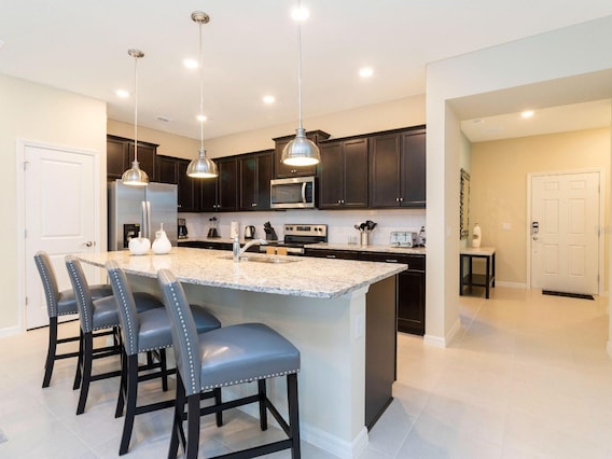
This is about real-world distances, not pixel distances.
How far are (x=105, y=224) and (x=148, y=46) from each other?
8.03 feet

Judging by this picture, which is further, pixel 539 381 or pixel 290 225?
pixel 290 225

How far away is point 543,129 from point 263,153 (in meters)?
4.69

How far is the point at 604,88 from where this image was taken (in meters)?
3.15

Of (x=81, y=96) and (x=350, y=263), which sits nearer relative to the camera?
(x=350, y=263)

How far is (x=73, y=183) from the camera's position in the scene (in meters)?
4.10

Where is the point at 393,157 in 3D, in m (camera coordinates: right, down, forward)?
(1.07, -0.88, 4.18)

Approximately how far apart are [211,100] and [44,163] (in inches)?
84.4

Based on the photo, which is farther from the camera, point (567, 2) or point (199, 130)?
point (199, 130)

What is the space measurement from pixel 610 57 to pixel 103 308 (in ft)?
14.0

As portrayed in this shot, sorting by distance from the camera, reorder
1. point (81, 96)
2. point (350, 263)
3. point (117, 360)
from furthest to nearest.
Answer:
point (81, 96), point (117, 360), point (350, 263)

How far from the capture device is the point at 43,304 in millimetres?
3869

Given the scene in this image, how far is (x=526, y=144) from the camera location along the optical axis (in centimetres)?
627

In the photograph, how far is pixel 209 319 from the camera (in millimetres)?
2068

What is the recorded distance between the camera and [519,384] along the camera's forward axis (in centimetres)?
269

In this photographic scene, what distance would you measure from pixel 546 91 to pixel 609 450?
2.82m

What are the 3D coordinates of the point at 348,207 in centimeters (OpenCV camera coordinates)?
(56, -30, 457)

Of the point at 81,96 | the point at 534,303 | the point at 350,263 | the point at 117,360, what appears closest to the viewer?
the point at 350,263

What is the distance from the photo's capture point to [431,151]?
3.50 metres

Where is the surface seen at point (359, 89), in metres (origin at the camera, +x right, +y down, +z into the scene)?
(0.65, -1.71, 4.18)

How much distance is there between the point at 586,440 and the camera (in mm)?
2019

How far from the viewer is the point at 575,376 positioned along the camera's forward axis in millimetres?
2832

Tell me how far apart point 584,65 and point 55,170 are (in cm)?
541
